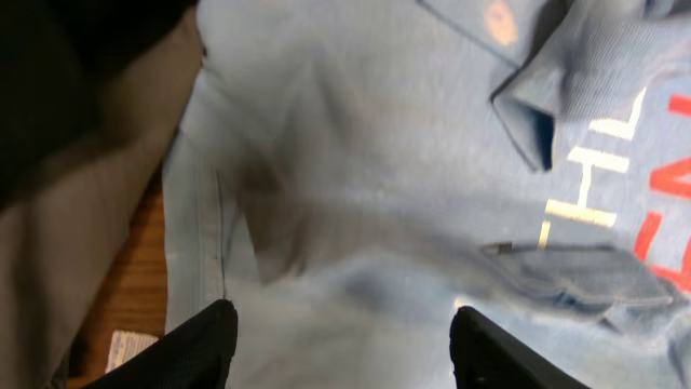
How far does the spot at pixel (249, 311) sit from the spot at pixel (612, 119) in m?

The 3D distance between the spot at pixel (612, 119) and the spot at pixel (249, 311) comes to 0.176 meters.

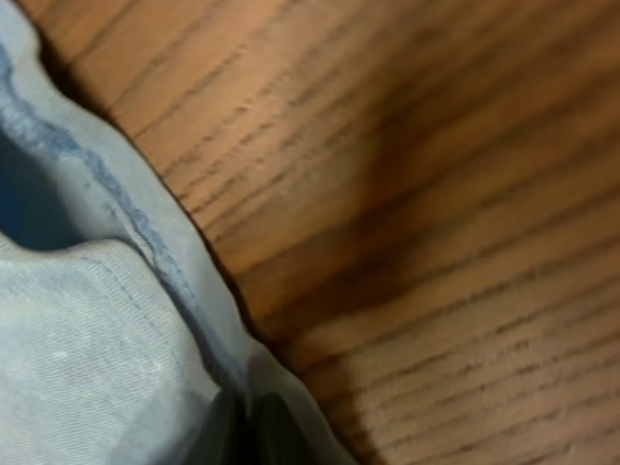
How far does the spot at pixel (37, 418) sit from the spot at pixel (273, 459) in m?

The 3D distance between the spot at pixel (273, 459) and the spot at pixel (37, 418) comes to 0.090 meters.

